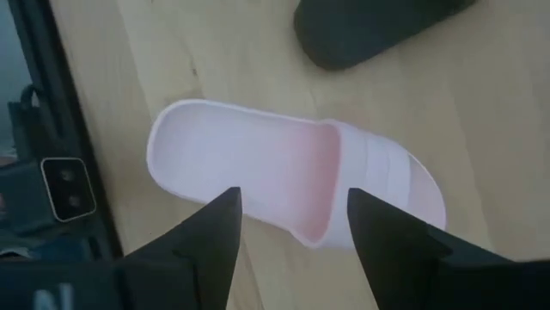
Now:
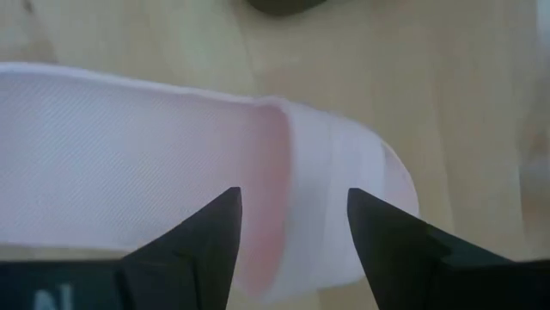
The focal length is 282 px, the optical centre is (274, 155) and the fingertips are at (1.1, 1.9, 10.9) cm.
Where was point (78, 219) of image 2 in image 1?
[211, 186]
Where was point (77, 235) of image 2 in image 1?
[209, 196]
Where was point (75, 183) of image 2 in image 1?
[211, 165]
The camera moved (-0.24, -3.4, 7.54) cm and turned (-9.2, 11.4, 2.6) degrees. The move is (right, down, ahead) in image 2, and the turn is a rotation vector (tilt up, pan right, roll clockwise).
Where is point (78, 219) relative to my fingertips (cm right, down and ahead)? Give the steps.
Match in image 1: (211, 186)
Lens distortion: small
Corrected for the turn = (211, 186) rotated by (9.2, -11.4, -2.6) degrees = (150, 145)
Disparity in y = 145 - 219 = -74 px
Pixels from centre = 145 - 155 = -10 px
Depth = (focal length * move down - pixels from centre * move ahead) / disparity = (282 * (-3.4) - (-10) * 7.54) / (-74) = (-958.8 - (-75.4)) / (-74) = -883.4 / (-74) = 11.9 cm
Right of the camera = (x - centre x) * depth / focal length = (78 - 274) * 11.9 / 282 = -8.3 cm
Down from the camera = (y - centre y) * depth / focal length = (219 - 155) * 11.9 / 282 = 2.7 cm
From the fingertips = (right, down, depth) - fingertips = (-8.3, 2.7, 11.9) - (1.1, 1.9, 10.9) = (-9.4, 0.8, 1.0) cm
Is that point where the fingertips would close? no
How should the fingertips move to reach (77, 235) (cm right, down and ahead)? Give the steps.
Match in image 1: (209, 196)
Lens distortion: small
Corrected for the turn = (209, 196) rotated by (9.2, -11.4, -2.6) degrees = (148, 156)
Disparity in y = 156 - 235 = -79 px
Pixels from centre = 156 - 155 = 1 px
Depth = (focal length * move down - pixels from centre * move ahead) / disparity = (282 * (-3.4) - 1 * 7.54) / (-79) = (-958.8 - 7.54) / (-79) = -966.34 / (-79) = 12.2 cm
Right of the camera = (x - centre x) * depth / focal length = (77 - 274) * 12.2 / 282 = -8.5 cm
Down from the camera = (y - centre y) * depth / focal length = (235 - 155) * 12.2 / 282 = 3.5 cm
From the fingertips = (right, down, depth) - fingertips = (-8.5, 3.5, 12.2) - (1.1, 1.9, 10.9) = (-9.6, 1.6, 1.3) cm
Is that point where the fingertips would close? no
